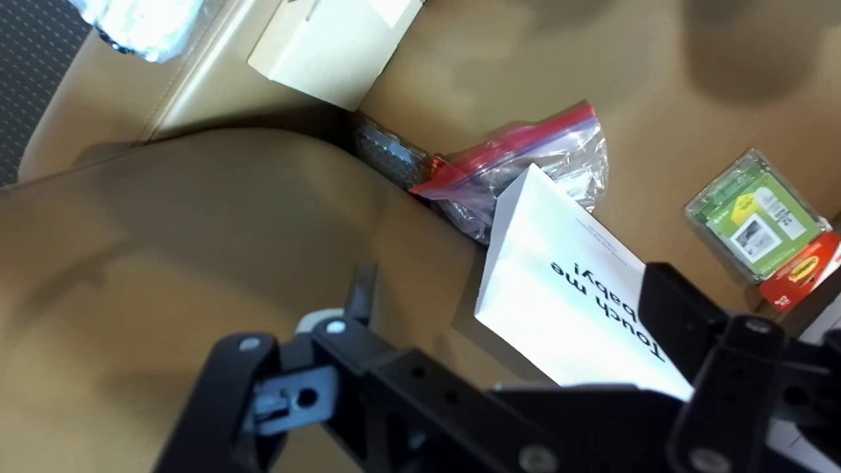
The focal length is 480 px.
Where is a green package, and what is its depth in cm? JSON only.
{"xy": [749, 211], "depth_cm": 52.4}
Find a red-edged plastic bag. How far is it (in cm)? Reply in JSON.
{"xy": [559, 143], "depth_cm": 55.6}
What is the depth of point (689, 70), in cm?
53.3
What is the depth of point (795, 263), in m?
0.544
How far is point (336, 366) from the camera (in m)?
0.106
